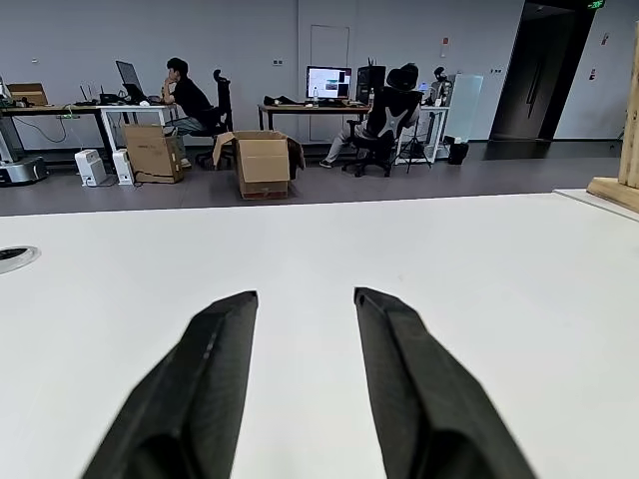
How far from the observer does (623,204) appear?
0.550 m

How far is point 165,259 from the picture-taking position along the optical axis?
0.340 metres

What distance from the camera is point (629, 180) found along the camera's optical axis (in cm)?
55.8

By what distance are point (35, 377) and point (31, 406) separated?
2.6 cm

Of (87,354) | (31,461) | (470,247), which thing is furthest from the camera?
(470,247)

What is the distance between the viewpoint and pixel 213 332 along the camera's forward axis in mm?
69

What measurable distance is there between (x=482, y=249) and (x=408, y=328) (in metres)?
0.360

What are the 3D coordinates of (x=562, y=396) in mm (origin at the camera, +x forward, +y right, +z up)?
(199, 162, -90)

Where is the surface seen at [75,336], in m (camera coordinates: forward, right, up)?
(0.238, -0.190, -0.060)

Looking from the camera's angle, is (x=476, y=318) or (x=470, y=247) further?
(x=470, y=247)

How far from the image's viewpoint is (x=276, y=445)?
0.167 meters

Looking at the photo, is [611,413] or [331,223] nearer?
[611,413]

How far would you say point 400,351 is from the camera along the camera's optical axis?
0.064m

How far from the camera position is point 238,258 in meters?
0.347

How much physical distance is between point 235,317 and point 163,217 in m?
0.425

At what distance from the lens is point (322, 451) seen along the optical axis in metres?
0.165

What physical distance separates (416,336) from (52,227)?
0.510 meters

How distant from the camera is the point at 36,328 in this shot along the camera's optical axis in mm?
243

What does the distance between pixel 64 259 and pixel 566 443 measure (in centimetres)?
46.3

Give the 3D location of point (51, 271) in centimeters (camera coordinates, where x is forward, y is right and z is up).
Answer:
(31.4, -27.6, -1.2)

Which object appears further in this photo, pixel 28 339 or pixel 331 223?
pixel 331 223

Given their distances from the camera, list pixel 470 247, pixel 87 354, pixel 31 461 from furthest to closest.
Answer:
pixel 470 247, pixel 87 354, pixel 31 461

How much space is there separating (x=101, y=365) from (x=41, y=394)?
0.035m
